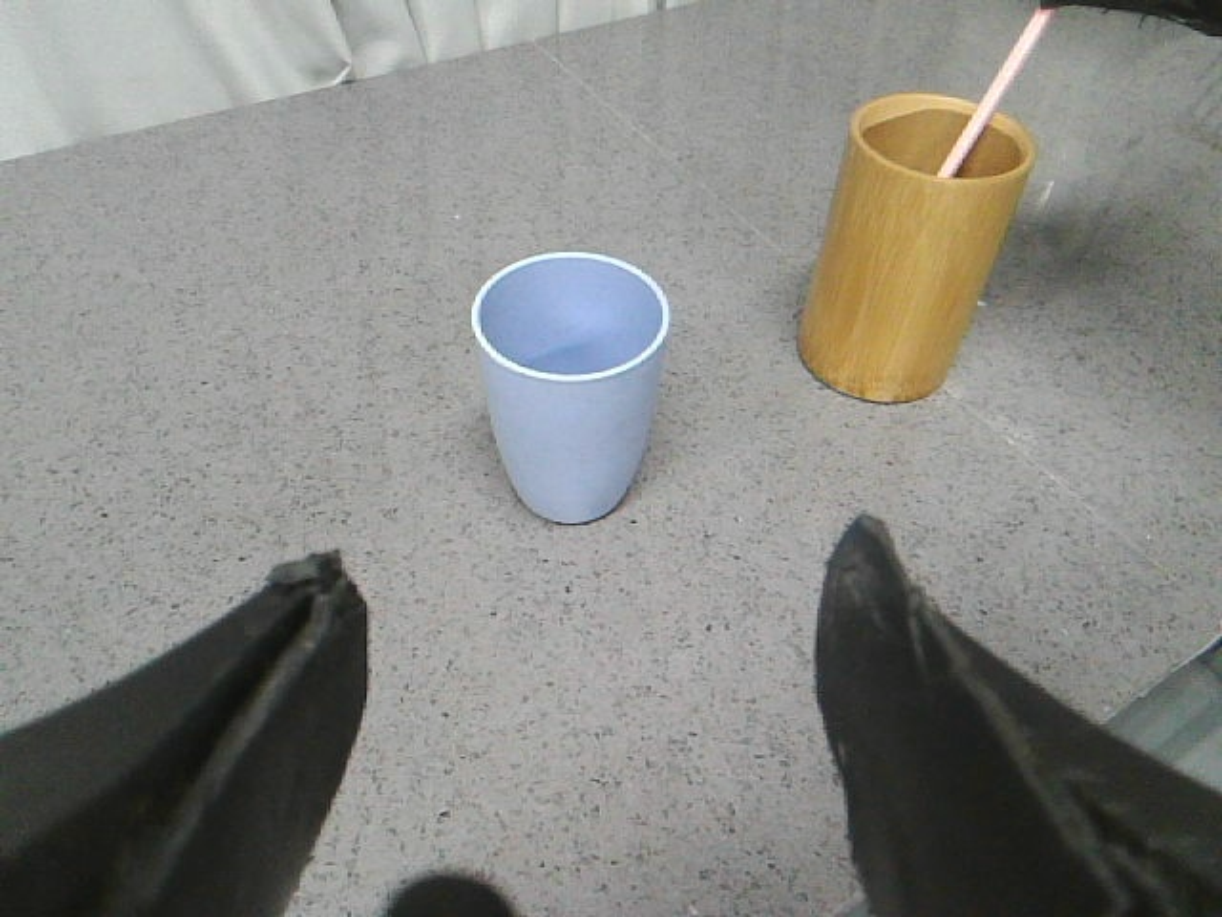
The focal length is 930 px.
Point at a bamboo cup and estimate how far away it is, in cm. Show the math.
Position in the image: (913, 237)
Edges: (857, 396), (956, 99)
Size in pixels = sqrt((956 - 857)**2 + (396 - 99)**2) = 313 px
Physical size ~ 15.0 cm
Depth = focal length * physical size / size in pixels = 930 * 15.0 / 313 = 44.6 cm
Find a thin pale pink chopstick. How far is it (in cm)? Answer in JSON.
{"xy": [1024, 46], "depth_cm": 42.0}
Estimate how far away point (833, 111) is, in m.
0.706
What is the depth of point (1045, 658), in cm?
38.7
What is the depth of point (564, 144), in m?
0.665
